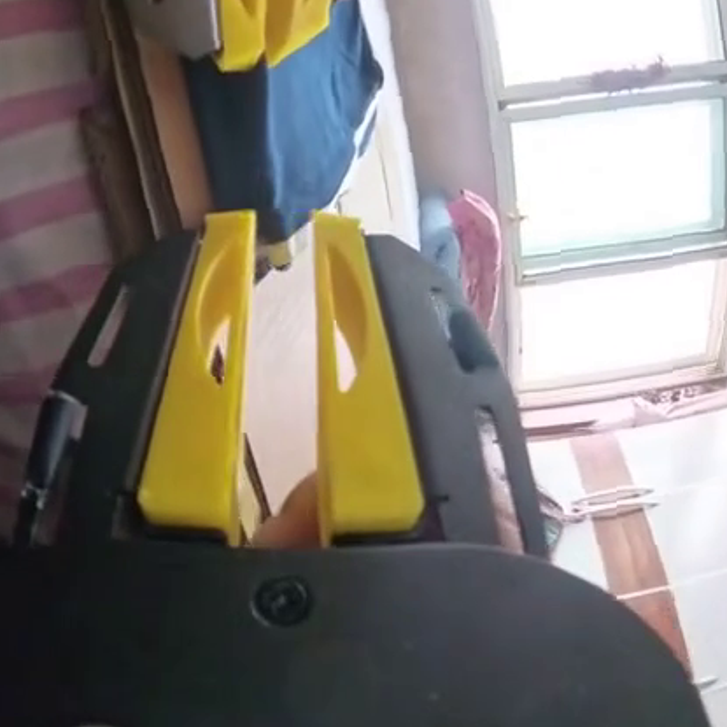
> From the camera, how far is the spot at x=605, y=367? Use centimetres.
It's 325.3 centimetres away.
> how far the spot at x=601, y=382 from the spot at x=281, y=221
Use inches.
The distance is about 139.0 inches.
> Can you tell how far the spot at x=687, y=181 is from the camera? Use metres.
2.497 metres, roughly.
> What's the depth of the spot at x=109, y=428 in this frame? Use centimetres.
The spot at x=109, y=428 sits about 6.8 centimetres away.
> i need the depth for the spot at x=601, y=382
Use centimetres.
Looks like 329.6 centimetres.
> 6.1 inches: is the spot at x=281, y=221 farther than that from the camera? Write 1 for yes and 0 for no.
1
